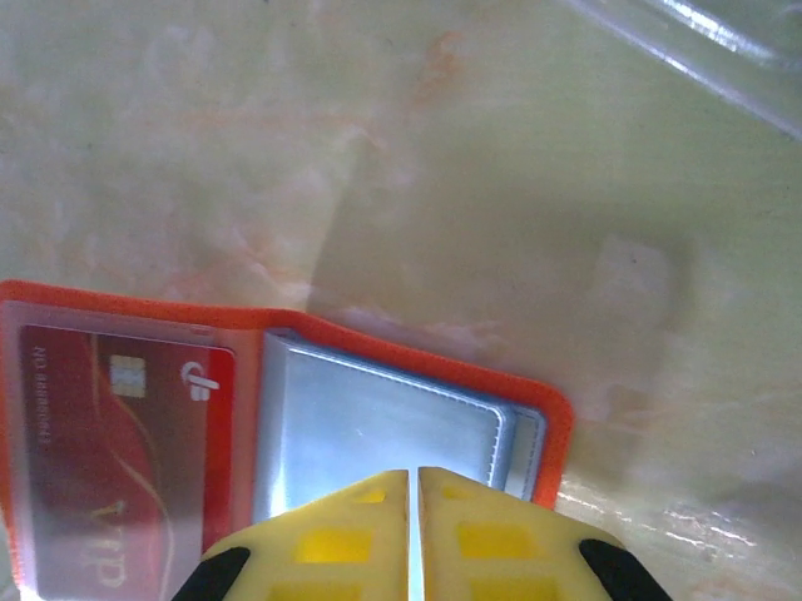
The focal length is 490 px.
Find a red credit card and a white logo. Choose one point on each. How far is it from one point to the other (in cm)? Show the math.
Red credit card: pixel (118, 406), depth ≈ 12.4 cm
White logo: pixel (202, 387), depth ≈ 12.3 cm
Offset in the image plane ≈ 2.3 cm
Depth offset = 12.4 - 12.3 = 0.1 cm
Distance = sqrt(offset in the image plane^2 + depth offset^2) = sqrt(2.3^2 + 0.1^2) = 2.3 cm
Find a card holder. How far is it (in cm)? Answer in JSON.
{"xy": [166, 425], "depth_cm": 12.5}
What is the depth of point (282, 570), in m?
0.059
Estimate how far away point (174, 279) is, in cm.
14.6
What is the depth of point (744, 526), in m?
0.090
